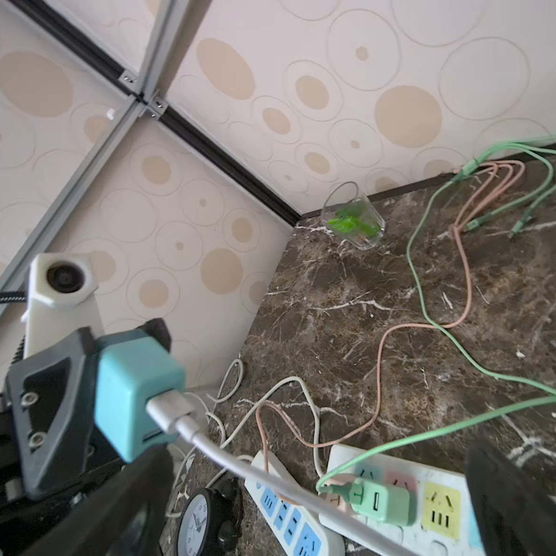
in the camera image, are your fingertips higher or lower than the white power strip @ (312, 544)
In the camera image, the fingertips appear higher than the white power strip @ (312, 544).
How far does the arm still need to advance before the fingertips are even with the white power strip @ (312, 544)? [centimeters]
12.8 centimeters in the pointing direction.
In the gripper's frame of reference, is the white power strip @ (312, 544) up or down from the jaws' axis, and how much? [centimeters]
Go 31.5 centimeters down.
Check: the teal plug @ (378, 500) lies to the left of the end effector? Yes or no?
No
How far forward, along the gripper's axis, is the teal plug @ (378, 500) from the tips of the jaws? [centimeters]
The teal plug @ (378, 500) is 10.3 centimeters ahead.
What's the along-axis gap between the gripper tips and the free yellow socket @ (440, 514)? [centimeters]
I'd say 10.0 centimeters.
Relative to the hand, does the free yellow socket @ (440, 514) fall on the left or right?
It's right for the free yellow socket @ (440, 514).
